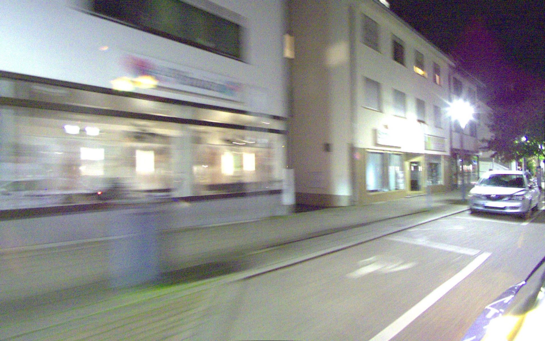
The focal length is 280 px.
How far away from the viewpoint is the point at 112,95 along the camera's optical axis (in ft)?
20.3

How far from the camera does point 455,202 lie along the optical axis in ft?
40.7

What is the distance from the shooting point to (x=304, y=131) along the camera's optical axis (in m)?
13.7

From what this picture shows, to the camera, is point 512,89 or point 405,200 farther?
point 512,89

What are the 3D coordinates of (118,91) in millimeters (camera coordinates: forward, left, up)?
(6044, 3217, 1569)

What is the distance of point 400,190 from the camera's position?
48.5 ft

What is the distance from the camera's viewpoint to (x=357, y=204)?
11.7 m

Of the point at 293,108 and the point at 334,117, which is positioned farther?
the point at 293,108

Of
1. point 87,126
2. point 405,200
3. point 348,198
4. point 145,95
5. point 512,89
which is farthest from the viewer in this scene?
point 512,89

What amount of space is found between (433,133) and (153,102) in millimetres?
17538

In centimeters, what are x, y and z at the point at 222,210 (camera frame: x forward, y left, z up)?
(772, 126, -115)

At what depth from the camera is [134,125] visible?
10062 millimetres

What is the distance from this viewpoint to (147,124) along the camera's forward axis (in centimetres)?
1018

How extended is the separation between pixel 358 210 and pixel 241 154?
4.61m

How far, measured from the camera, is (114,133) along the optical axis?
11430 millimetres

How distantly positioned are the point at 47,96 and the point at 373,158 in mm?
12269

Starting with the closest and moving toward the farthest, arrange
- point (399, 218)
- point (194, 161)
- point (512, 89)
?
point (194, 161) < point (399, 218) < point (512, 89)

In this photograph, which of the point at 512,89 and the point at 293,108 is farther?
the point at 512,89

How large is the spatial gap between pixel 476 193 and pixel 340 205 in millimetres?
4847

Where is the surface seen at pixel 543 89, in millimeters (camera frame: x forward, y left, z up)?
(22371, -21829, 5913)

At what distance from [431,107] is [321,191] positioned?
10.5m

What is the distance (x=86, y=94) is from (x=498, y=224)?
1087 cm

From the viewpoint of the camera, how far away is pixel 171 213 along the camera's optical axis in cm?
678
